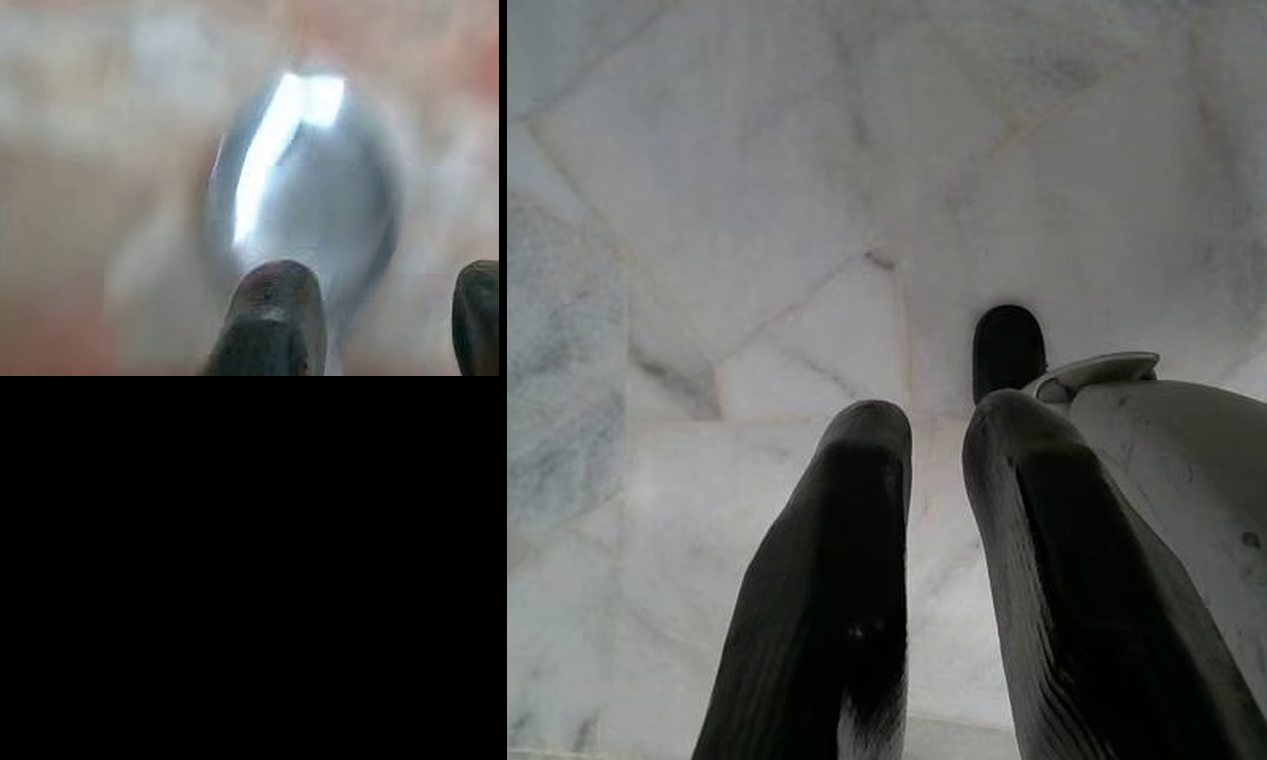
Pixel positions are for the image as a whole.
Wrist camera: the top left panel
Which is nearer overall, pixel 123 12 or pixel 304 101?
pixel 304 101

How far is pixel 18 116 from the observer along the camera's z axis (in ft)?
0.590

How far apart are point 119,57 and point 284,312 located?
0.135 meters

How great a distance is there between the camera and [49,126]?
0.575 ft

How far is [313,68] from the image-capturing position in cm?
18.4

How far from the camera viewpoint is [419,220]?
5.54 inches

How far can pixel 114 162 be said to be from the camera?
16.3 cm

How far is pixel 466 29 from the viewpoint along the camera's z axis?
192 mm

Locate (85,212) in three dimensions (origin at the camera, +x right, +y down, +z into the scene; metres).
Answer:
(-0.035, 0.006, 0.151)

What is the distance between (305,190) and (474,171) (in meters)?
0.039

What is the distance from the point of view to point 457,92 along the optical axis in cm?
17.1

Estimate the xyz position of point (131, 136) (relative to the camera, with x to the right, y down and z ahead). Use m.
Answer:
(-0.028, -0.012, 0.170)

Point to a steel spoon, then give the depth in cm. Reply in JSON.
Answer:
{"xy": [300, 178], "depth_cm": 15.0}

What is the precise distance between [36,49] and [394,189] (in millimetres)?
115

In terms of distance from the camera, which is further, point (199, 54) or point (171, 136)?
point (199, 54)

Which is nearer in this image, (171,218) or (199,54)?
(171,218)

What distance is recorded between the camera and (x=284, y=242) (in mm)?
141

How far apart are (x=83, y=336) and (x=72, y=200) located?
38 millimetres
